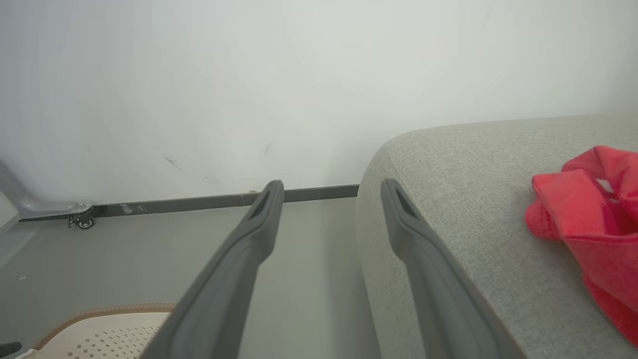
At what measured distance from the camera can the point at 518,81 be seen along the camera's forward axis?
619 mm

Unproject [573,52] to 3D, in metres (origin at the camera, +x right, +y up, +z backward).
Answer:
(0.622, 0.362, -0.568)

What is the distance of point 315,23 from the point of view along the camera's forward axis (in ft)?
1.739

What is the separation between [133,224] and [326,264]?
0.653 m

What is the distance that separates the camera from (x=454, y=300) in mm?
64

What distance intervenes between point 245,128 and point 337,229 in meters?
0.394

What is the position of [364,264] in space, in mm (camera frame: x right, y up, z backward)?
(78, -114, -429)

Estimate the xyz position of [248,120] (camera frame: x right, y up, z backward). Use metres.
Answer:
(-0.194, 0.212, -0.664)

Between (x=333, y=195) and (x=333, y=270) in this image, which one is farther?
(x=333, y=195)

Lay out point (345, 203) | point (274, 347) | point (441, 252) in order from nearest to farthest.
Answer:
1. point (441, 252)
2. point (274, 347)
3. point (345, 203)

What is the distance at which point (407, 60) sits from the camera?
1.920 feet

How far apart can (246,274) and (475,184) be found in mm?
285

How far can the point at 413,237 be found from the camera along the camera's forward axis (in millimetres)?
84

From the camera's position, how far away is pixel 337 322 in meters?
0.549

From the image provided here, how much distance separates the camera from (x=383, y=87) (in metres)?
0.624

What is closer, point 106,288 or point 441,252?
point 441,252

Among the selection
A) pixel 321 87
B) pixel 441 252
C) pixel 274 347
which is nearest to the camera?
pixel 441 252

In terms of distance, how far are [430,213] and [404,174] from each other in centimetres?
8.2

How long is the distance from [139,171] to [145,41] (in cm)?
37.8

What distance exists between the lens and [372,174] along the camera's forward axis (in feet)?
1.361

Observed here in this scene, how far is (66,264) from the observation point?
0.682 meters

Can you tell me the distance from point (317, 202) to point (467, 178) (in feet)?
1.943

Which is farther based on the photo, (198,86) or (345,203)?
(345,203)
